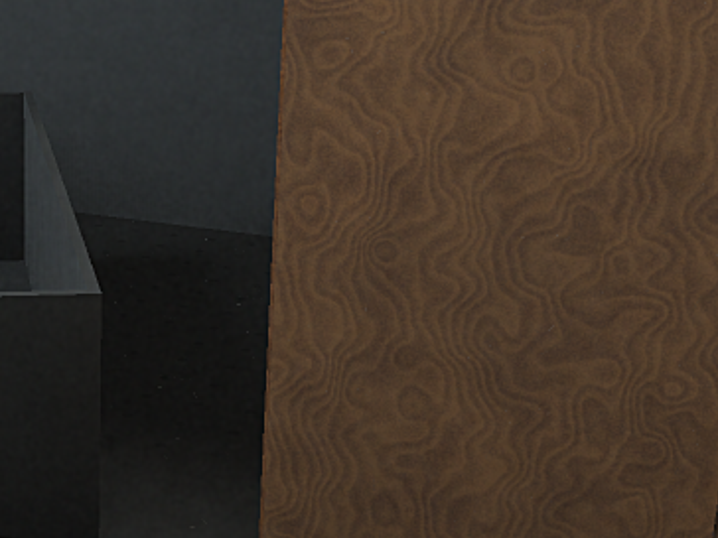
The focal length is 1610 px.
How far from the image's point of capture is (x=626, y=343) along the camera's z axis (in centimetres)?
83.6

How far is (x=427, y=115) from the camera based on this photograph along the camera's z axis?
814mm

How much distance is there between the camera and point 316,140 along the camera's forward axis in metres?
0.825

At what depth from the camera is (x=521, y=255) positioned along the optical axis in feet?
2.720

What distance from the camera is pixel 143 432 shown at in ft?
3.901

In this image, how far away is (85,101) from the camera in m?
1.699

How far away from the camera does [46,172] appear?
4.146ft

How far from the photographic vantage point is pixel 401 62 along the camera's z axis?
80.7 cm

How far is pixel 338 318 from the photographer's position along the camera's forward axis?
0.852 m
